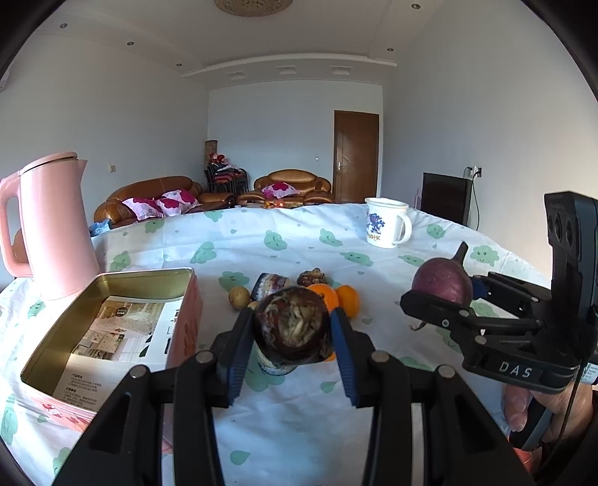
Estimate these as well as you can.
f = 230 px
- Given 7 cm, is the open pink tin box near (179, 325) nearer the camera than that?
- No
- Given 30 cm, is the printed leaflet near (123, 337) nearer the camera than that?
- Yes
- Given 20 cm, is the tablecloth near (299, 239) nearer the camera than that?
- No
- Given 500 cm, is point (273, 91) nearer the camera than that?
- Yes
- Given 7 cm, is the stubby stem near (461, 252) nearer the camera than that?
- No
- Given 60 cm, is the small yellow-brown fruit near (239, 297) nearer the camera than that?
- Yes
